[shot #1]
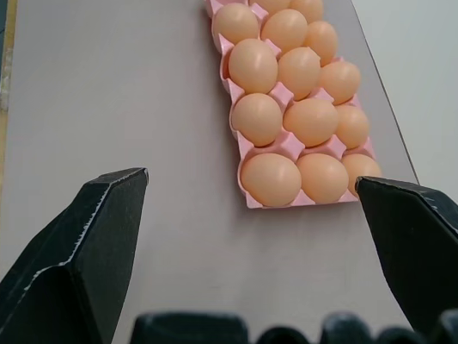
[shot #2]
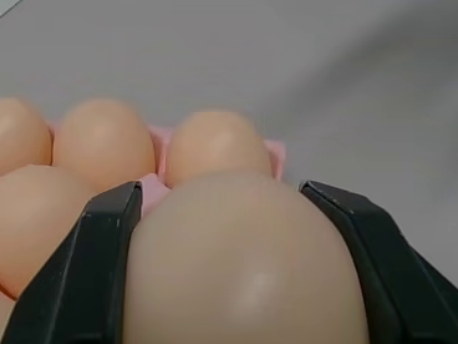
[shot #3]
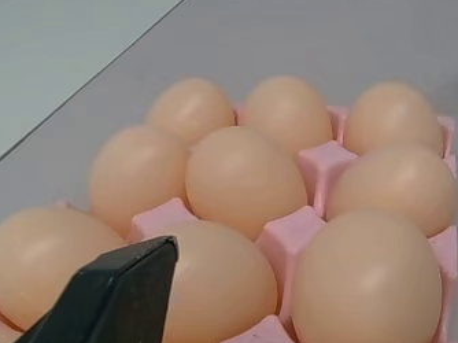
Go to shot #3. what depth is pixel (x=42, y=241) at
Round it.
15 cm
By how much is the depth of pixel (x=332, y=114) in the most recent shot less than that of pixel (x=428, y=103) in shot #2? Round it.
4 cm
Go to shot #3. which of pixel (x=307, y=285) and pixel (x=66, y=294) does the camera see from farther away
Pixel (x=307, y=285)
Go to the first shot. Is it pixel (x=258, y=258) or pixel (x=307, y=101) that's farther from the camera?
Pixel (x=307, y=101)
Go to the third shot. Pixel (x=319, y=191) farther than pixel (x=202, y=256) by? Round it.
5 cm
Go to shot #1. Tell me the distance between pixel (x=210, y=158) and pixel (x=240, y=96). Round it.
5 cm
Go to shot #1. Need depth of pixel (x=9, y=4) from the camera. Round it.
25 cm
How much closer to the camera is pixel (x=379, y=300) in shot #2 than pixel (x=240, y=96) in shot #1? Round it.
19 cm
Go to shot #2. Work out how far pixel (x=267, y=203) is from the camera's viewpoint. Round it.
8 cm
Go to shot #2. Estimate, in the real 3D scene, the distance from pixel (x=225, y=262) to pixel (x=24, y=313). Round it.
3 cm
